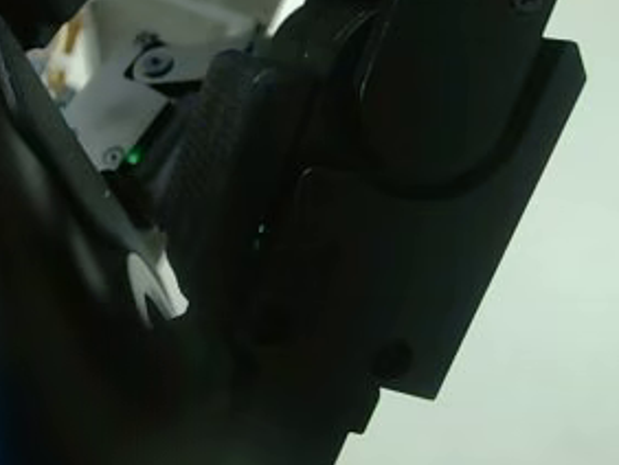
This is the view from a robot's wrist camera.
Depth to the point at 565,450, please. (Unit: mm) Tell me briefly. Depth: 247 millimetres.
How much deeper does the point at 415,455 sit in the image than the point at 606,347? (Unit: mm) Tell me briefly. I'd say 64 millimetres.
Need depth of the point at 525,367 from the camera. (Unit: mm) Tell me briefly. Its depth is about 267 millimetres.
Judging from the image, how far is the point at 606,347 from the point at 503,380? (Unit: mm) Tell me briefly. They're about 44 millimetres apart.
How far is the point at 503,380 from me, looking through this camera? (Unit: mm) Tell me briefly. Maybe 274 millimetres.
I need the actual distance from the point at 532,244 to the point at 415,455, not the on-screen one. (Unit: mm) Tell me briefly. Close to 104 millimetres.
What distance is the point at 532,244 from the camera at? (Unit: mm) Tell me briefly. 274 millimetres.
